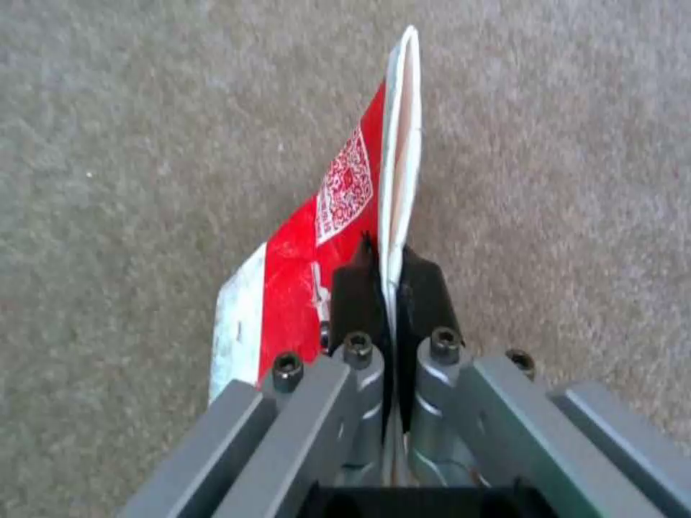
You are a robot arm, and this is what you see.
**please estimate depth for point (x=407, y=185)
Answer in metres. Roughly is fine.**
About 0.12 metres

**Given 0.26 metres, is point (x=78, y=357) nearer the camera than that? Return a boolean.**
True

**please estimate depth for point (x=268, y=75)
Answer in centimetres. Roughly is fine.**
About 19 centimetres

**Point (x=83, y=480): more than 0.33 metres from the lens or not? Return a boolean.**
False

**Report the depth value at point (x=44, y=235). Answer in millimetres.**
About 156 millimetres

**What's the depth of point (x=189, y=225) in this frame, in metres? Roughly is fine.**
About 0.17 metres

